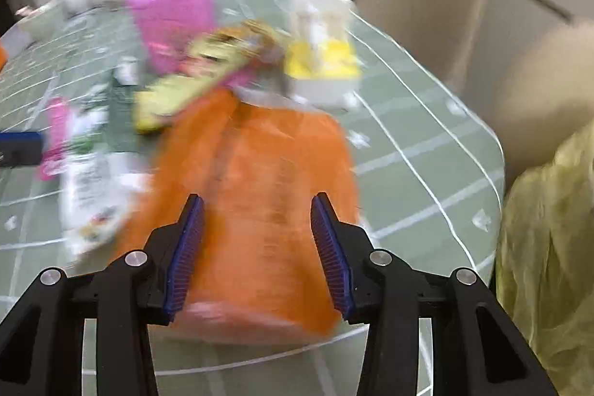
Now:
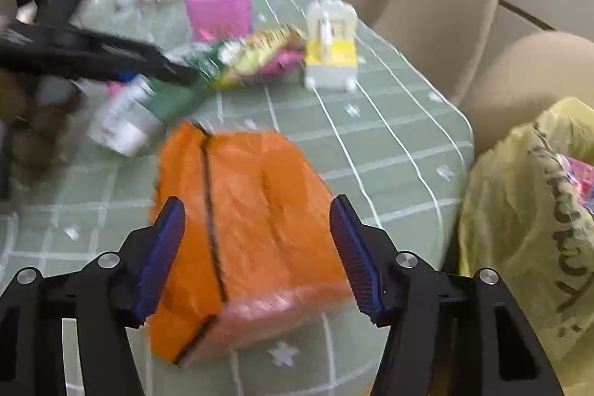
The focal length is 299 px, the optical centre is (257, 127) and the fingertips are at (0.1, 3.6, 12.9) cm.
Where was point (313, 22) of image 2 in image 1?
[294, 17]
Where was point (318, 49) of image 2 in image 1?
[305, 54]
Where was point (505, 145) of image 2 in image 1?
[550, 179]
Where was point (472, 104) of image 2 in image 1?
[500, 117]
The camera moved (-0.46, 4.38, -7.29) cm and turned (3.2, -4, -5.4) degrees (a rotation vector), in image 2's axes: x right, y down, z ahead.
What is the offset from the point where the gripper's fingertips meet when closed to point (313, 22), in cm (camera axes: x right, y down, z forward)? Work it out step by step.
Same point in image 1: (294, 17)
Lens distortion: too large to triangulate
Estimated depth ≈ 31.9 cm
Right of the camera ≈ 6.4 cm
Down from the camera ≈ -11.9 cm
From the fingertips = (right, down, depth) − fingertips = (6.4, -11.9, 31.9) − (0.1, 3.6, 12.9) = (6.3, -15.5, 19.0) cm
Would closing now pinch that exact spot? no
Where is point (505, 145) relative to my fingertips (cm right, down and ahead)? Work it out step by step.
Same point in image 1: (550, 179)
Lens distortion: too large to triangulate
Estimated depth ≈ 17.6 cm
Right of the camera ≈ 19.8 cm
Down from the camera ≈ 1.4 cm
From the fingertips = (right, down, depth) − fingertips = (19.8, 1.4, 17.6) − (0.1, 3.6, 12.9) = (19.7, -2.2, 4.7) cm
Would closing now pinch that exact spot? no
